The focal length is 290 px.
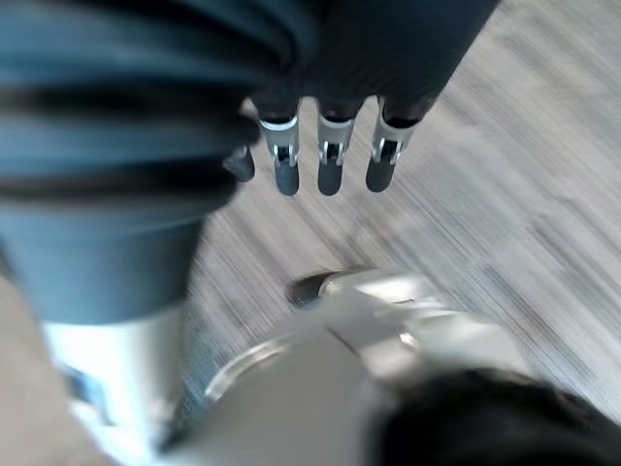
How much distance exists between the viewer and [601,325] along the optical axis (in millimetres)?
526

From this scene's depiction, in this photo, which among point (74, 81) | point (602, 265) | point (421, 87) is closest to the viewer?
point (74, 81)

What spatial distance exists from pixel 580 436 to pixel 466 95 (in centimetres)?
67.5

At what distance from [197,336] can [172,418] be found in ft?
1.820

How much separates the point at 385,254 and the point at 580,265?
1.189ft

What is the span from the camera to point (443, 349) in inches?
5.73

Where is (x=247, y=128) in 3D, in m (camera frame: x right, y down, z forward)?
(-0.010, -0.022, 0.056)

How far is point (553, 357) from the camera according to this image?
53.0 cm

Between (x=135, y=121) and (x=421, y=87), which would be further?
(x=421, y=87)

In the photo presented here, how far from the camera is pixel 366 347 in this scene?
14.4cm

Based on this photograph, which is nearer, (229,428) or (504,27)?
(229,428)

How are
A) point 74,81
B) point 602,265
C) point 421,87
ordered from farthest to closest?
point 602,265 → point 421,87 → point 74,81

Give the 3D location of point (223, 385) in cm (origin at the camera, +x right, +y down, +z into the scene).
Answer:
(-3.4, 6.2, 12.8)

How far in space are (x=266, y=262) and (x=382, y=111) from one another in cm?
50.0

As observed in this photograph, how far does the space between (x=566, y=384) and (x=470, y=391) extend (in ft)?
1.960

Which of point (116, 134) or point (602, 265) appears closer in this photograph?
point (116, 134)

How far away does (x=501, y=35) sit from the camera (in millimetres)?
628

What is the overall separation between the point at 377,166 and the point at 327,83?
0.094 m

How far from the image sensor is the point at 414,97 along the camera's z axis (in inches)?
3.35

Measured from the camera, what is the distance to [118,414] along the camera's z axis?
68mm

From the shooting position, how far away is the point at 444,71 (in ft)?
0.250

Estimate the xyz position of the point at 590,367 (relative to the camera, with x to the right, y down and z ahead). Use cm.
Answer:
(51.7, 22.1, 51.6)

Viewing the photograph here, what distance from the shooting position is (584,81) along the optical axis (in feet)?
1.970
